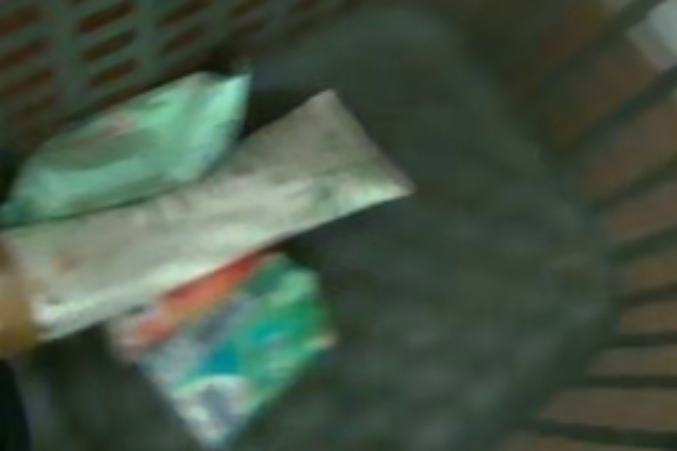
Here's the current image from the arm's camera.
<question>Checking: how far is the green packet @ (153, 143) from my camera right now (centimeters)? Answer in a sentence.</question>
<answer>Measured from the camera, the green packet @ (153, 143) is 36.5 cm away.</answer>
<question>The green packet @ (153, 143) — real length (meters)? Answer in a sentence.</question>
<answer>The estimate for the length of the green packet @ (153, 143) is 0.107 m.</answer>
